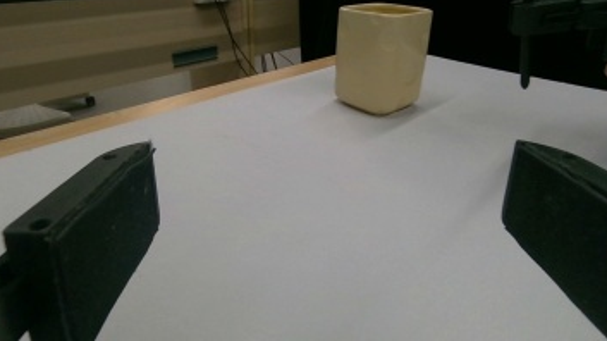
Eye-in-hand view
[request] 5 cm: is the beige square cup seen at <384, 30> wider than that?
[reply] yep
